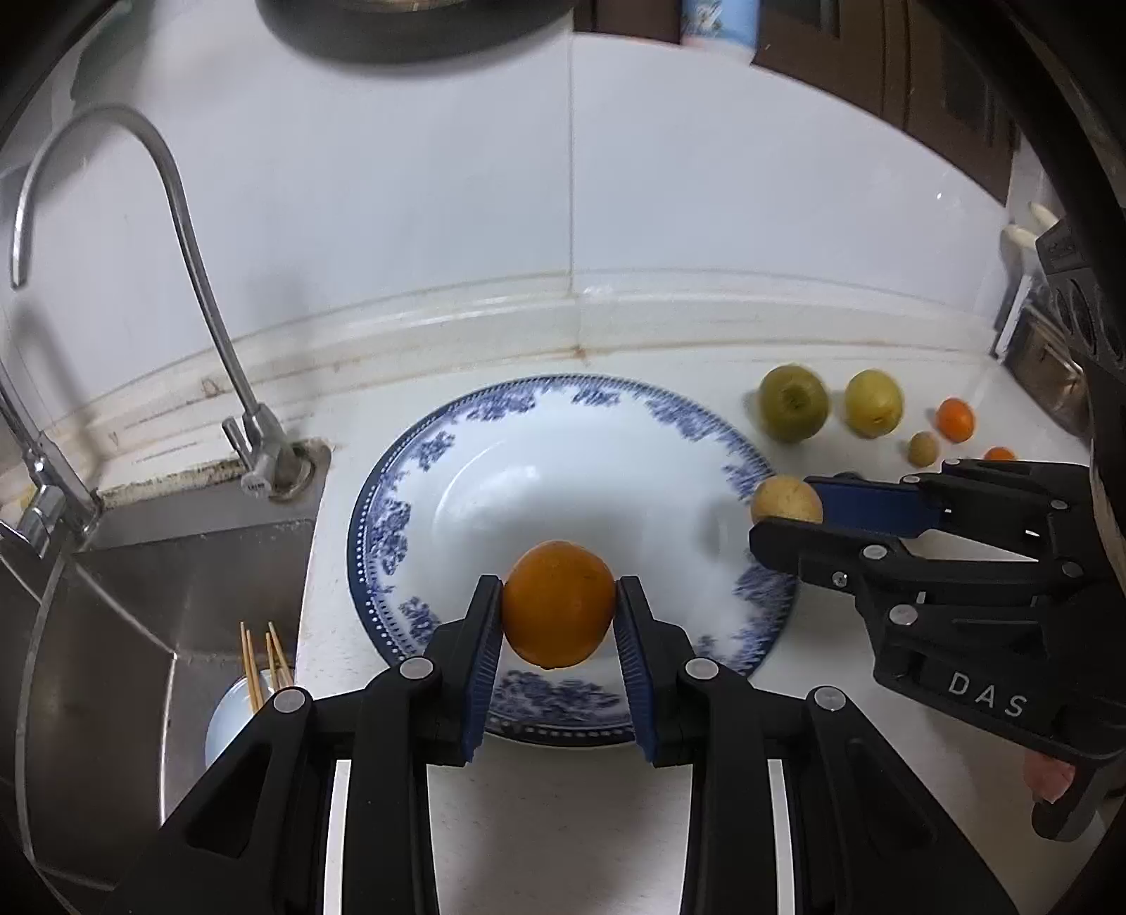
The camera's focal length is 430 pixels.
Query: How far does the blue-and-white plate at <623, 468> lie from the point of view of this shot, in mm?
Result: 230 mm.
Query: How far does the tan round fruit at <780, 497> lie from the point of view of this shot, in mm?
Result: 130 mm.
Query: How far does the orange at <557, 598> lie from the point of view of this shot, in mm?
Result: 102 mm.
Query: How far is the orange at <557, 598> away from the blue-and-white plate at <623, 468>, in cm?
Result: 14 cm.
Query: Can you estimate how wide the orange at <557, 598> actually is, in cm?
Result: 3 cm.
